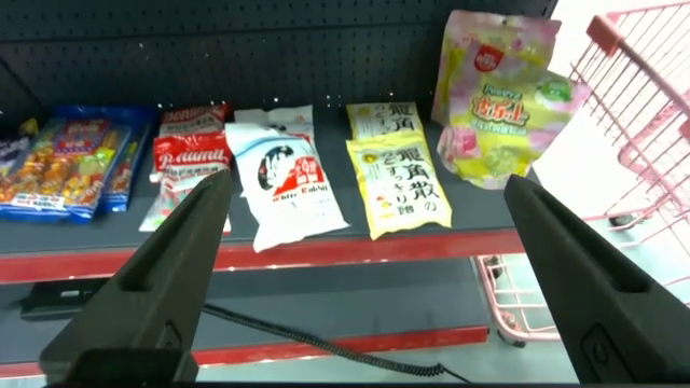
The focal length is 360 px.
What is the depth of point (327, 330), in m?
0.766
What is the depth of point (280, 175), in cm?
50.5
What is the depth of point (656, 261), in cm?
101.2
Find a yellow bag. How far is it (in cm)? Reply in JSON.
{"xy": [405, 203], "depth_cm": 51.2}
